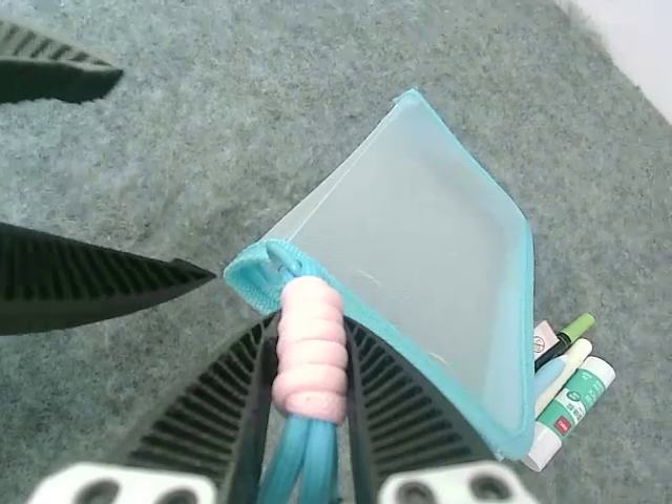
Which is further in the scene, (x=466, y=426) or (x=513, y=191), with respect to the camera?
(x=513, y=191)

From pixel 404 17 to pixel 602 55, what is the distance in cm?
18.0

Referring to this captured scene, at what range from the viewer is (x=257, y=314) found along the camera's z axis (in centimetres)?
28.5

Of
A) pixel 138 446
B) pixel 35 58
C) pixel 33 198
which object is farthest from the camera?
pixel 33 198

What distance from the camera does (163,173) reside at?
0.300m

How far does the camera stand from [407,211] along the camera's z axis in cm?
30.7

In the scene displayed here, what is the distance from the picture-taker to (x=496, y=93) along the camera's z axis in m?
0.380

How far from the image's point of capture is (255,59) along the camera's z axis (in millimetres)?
335

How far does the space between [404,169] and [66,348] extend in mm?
232

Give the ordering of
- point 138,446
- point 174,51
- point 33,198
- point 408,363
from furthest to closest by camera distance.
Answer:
point 174,51 → point 33,198 → point 408,363 → point 138,446

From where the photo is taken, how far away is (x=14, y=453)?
24.2 cm

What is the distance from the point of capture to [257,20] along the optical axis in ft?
1.132

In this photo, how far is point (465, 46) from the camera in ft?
1.270

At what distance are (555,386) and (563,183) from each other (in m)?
0.157

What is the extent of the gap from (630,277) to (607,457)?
131 millimetres

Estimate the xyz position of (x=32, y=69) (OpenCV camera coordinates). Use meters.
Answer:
(-0.087, -0.050, 0.130)

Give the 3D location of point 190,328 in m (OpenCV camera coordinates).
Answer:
(-0.090, 0.044, 0.275)

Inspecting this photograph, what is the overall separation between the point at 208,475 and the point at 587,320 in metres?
0.315

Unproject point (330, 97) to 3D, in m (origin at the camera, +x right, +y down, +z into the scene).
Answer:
(-0.011, -0.112, 0.340)

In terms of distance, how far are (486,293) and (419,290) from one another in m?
0.055

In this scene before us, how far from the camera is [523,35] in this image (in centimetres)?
40.6

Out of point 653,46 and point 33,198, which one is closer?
point 33,198

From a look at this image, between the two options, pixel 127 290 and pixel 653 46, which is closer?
pixel 127 290
